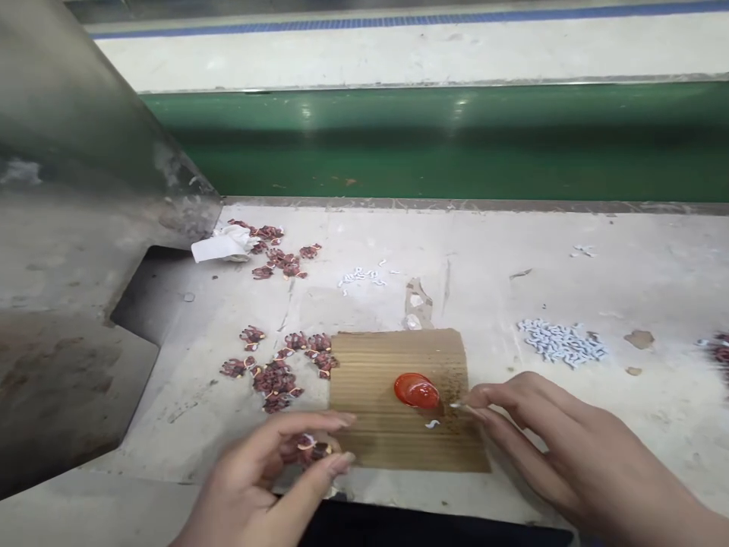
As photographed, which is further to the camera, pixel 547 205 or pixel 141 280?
pixel 547 205

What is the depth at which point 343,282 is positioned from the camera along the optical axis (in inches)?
11.64

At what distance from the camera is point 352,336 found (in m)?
0.263

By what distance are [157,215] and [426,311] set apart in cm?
32.1

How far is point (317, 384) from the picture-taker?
24.0 centimetres

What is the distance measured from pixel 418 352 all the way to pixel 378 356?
1.68 inches

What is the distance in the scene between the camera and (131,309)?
0.855 ft

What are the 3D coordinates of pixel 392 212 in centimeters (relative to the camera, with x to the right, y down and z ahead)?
(3.8, -11.4, 35.1)

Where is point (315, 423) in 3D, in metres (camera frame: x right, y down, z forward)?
(-0.033, 0.133, 0.155)

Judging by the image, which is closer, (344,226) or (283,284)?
(283,284)

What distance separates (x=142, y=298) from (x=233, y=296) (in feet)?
0.390

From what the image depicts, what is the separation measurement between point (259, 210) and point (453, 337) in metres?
0.338

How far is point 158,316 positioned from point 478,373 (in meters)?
0.371

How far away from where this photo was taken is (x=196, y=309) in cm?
26.7

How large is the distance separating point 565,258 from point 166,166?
48.1cm

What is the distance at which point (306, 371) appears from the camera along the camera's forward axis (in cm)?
24.5

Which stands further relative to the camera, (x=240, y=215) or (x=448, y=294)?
(x=240, y=215)

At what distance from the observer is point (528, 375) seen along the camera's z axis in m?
0.184

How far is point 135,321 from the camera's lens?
25.4cm

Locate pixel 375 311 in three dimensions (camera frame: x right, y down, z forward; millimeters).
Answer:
(12, 58, 283)

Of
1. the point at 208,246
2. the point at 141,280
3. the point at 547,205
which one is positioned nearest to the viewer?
the point at 208,246

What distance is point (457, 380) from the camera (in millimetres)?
255

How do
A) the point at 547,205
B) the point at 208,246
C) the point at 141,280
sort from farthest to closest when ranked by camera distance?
the point at 547,205 > the point at 141,280 > the point at 208,246
